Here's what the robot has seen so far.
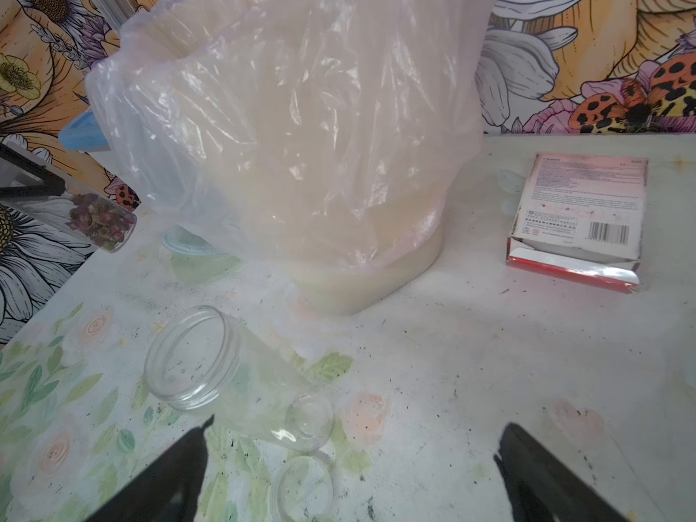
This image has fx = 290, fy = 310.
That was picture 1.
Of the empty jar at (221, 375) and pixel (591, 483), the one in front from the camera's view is the empty jar at (221, 375).
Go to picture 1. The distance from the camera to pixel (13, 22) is 504 mm.
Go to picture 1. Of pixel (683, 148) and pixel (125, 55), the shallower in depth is pixel (125, 55).
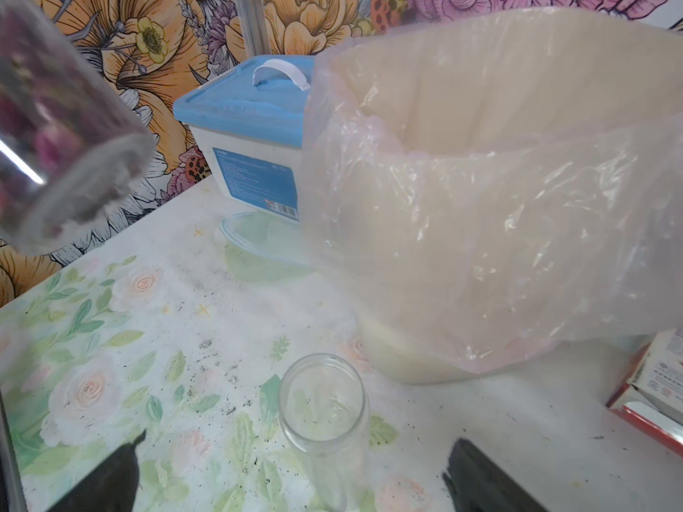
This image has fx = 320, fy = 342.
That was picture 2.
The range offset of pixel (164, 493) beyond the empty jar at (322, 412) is 110 mm.
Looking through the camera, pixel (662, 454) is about 316 mm away.
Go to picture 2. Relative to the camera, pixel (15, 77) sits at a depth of 73 mm.
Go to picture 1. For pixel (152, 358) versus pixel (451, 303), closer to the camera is pixel (152, 358).
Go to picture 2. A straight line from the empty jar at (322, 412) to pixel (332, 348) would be 219 mm long.
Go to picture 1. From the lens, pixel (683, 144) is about 350 mm away.
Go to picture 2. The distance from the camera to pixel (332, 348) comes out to 391 mm.
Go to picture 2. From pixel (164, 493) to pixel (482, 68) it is 494 mm.
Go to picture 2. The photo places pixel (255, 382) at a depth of 363 mm.
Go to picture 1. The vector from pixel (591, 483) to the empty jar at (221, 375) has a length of 271 mm.
